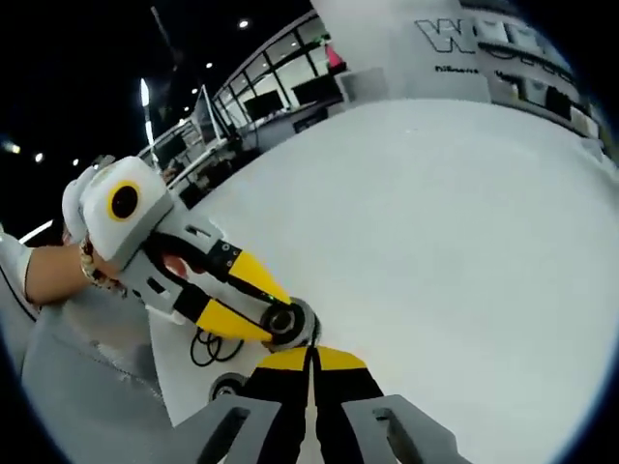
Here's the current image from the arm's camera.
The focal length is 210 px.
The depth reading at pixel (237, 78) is 3.3 m.
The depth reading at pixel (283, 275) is 0.2 m.
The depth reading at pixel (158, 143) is 3.6 m.
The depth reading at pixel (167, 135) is 3.7 m.
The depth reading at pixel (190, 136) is 3.9 m.
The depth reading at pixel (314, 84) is 2.5 m.
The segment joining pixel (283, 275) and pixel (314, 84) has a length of 3.5 m.
